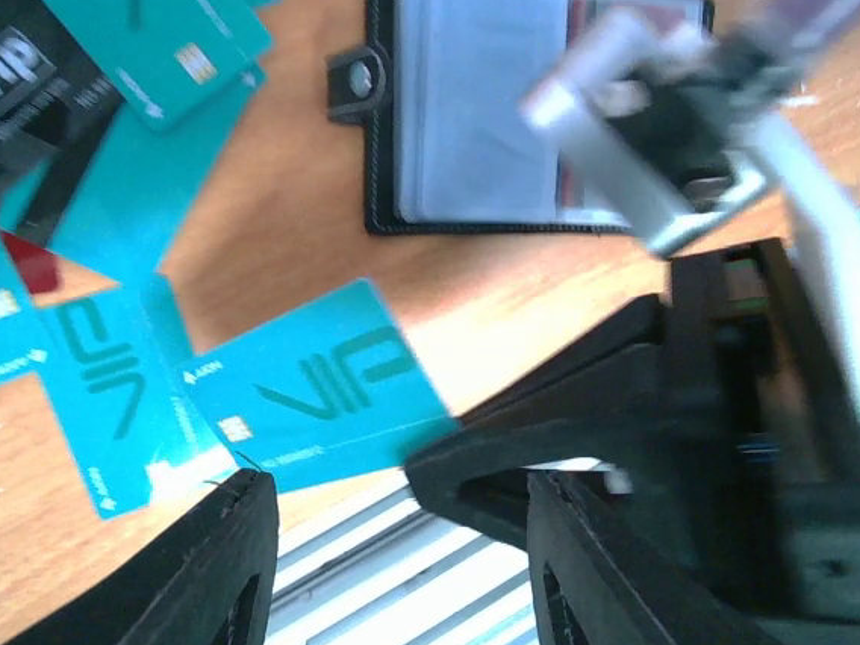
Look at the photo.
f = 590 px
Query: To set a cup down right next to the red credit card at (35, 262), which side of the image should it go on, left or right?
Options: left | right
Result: left
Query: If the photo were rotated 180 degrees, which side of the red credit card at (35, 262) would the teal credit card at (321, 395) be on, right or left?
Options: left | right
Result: left
